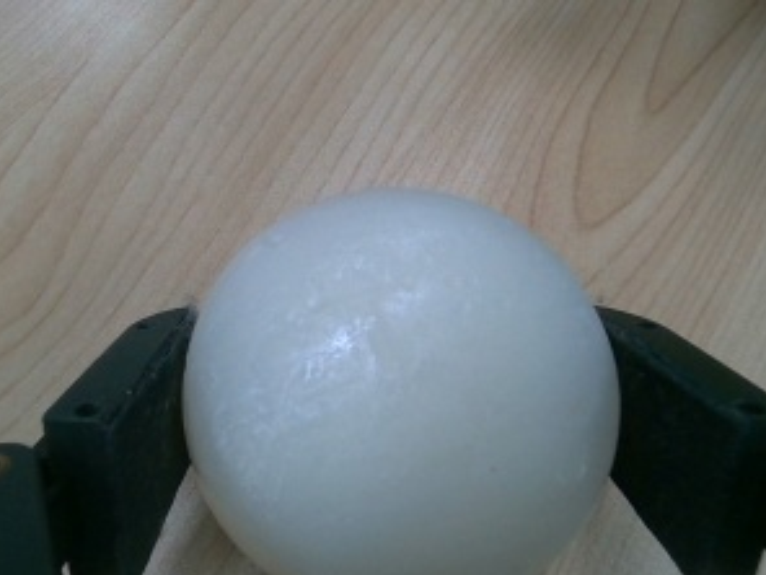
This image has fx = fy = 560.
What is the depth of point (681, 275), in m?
0.120
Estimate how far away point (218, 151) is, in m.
0.136
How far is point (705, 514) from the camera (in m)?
0.069
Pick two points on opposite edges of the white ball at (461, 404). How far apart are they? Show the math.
True size: about 5.9 cm
Endpoints: (185, 404), (617, 404)
Apparent size = 617 - 185 = 432 px
